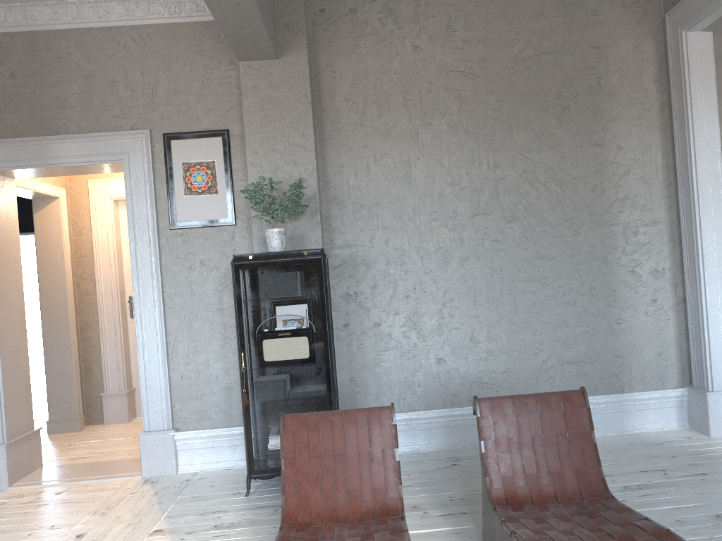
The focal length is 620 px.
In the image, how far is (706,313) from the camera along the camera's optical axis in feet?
14.0

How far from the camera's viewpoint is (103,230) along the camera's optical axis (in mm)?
6111

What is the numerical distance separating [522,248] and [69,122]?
330 cm

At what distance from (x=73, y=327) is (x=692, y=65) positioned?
18.5 feet

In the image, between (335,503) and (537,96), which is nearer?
(335,503)

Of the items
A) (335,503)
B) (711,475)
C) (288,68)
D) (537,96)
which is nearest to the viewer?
(335,503)

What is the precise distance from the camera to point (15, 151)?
14.1ft

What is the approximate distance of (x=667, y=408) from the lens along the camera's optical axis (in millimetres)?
4515

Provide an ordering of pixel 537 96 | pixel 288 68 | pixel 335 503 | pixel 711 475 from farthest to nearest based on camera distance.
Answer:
pixel 537 96
pixel 288 68
pixel 711 475
pixel 335 503

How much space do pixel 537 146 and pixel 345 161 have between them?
1.39 meters

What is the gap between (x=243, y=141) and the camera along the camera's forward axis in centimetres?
440

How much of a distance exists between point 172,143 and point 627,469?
3.66 m

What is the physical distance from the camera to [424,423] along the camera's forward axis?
4.42m

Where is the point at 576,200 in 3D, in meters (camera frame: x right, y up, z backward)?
(1.36, 0.51, -4.50)

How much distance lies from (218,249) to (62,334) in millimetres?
2487

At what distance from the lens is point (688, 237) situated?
4377mm

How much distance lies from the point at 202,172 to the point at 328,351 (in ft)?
5.29

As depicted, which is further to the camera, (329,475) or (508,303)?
(508,303)

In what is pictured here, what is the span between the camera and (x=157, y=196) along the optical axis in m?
4.37

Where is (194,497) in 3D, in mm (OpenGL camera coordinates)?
(-1182, -1392, -3824)

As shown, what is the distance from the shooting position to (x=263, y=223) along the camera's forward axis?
4203 mm

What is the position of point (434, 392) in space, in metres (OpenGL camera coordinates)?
(0.33, -0.87, -4.45)

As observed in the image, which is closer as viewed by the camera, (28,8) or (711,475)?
(711,475)
